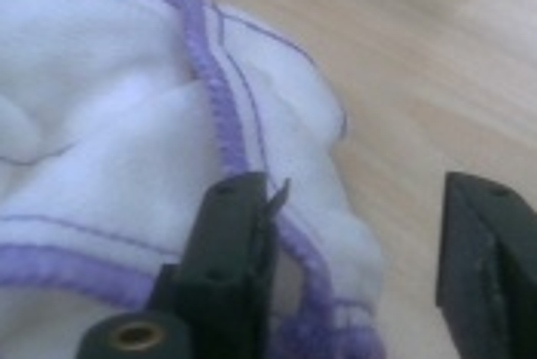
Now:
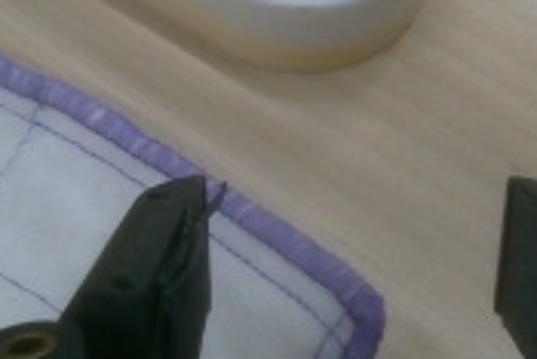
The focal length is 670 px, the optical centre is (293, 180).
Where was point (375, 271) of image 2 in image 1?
[503, 81]
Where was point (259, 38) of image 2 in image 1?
out of view
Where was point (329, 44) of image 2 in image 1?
out of view
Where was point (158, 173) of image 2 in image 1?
[328, 21]
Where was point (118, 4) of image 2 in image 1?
out of view
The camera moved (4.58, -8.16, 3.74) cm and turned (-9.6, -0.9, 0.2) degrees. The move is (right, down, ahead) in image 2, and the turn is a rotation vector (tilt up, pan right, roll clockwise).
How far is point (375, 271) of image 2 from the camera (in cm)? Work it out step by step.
In image 1: (503, 81)
Lens distortion: small
Corrected for the turn = (503, 81) rotated by (9.6, 0.9, -0.2) degrees = (523, -39)
Parallax in y = -39 - 271 = -310 px
Pixels from centre = -39 - 180 = -219 px
Depth = (focal length · move down - pixels from centre · move ahead) / parallax = (670 · (-8.16) - (-219) · 3.74) / (-310) = (-5467.2 - (-819.06)) / (-310) = -4648.14 / (-310) = 15.0 cm
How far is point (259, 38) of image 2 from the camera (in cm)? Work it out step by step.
In image 1: out of view, so can't triangulate
Depth ≈ 16.1 cm
